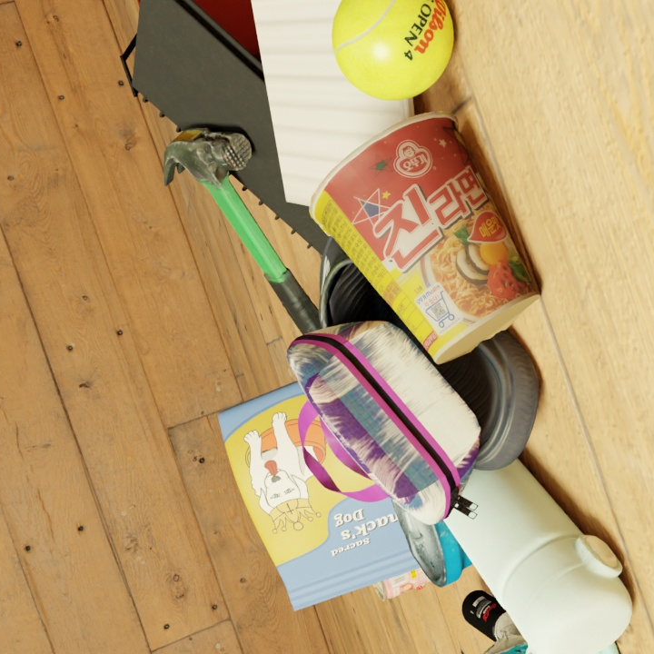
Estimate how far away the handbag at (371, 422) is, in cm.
52.4
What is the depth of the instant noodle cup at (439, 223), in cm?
46.4
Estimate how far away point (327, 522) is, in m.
0.76
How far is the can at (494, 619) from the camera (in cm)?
69.3
